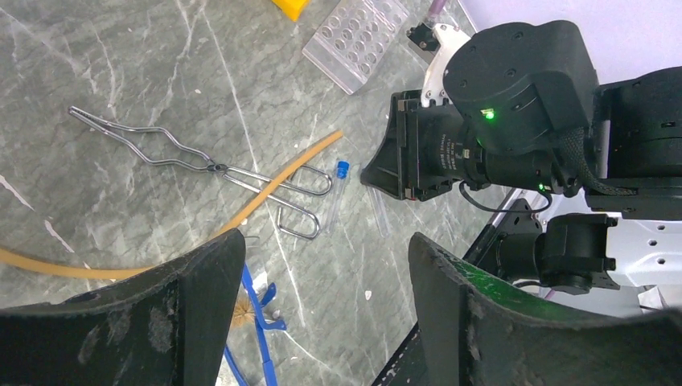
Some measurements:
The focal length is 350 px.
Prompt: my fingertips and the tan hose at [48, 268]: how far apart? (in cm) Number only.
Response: 23.7

